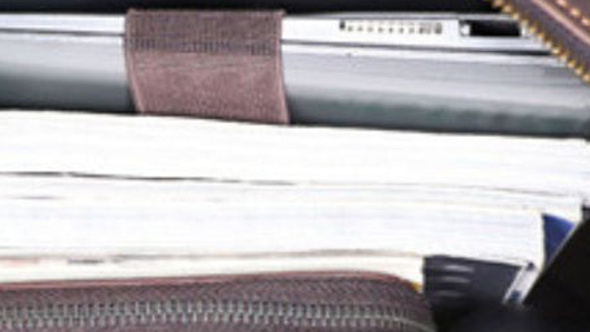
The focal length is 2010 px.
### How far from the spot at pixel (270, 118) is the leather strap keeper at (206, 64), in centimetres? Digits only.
2.4

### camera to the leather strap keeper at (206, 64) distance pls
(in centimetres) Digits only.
50.6

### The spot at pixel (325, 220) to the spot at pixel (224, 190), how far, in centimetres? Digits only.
2.7

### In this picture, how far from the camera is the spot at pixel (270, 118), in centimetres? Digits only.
51.9

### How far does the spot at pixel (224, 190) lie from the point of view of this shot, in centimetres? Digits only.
51.8

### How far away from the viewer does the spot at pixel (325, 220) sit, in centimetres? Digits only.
51.9

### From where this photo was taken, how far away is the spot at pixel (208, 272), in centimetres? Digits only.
52.7

